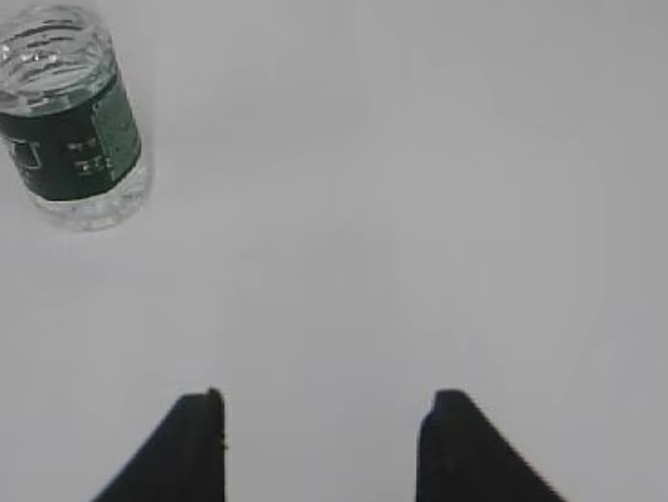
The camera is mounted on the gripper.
Who's closer to the camera, the bottle or the point at (2,160)? Not visible? Then just say "N/A".
the bottle
